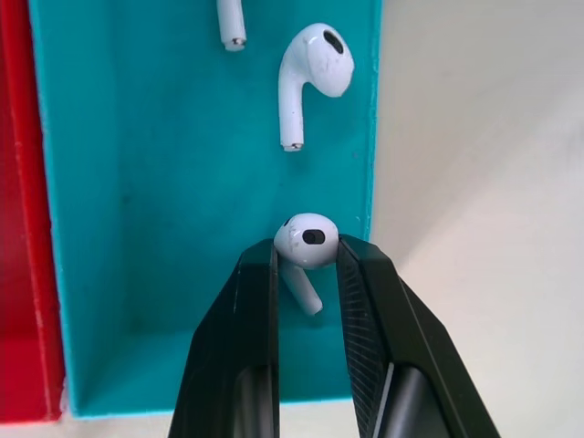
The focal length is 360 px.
[INFO] camera proximity the blue tray at 137,300 vs the spot at pixel 55,199: The spot at pixel 55,199
[INFO] far object the spot at pixel 389,306 vs the spot at pixel 172,129: The spot at pixel 172,129
[INFO] the earbud at 308,242 camera range: 9.3 centimeters
